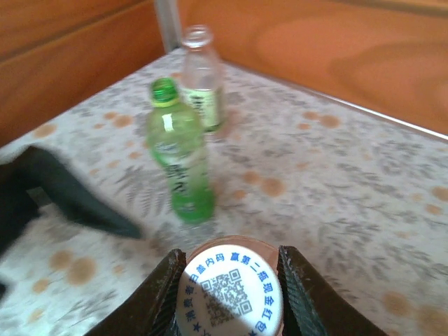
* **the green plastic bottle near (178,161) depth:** 30 cm
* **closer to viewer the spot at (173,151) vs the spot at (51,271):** the spot at (173,151)
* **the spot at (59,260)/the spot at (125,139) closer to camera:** the spot at (59,260)
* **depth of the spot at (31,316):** 34 cm
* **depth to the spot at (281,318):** 7 cm
